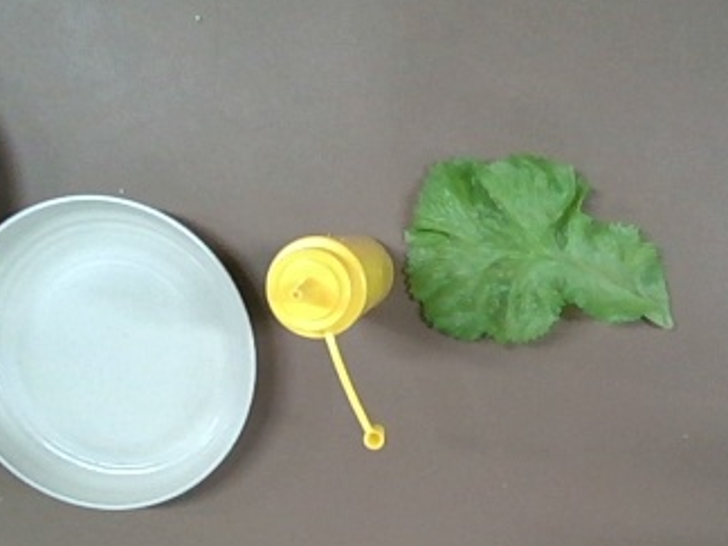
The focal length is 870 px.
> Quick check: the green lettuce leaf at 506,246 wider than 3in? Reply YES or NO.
YES
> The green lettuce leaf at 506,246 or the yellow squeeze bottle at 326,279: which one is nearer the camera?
yellow squeeze bottle
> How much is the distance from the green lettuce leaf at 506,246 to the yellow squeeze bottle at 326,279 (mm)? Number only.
161
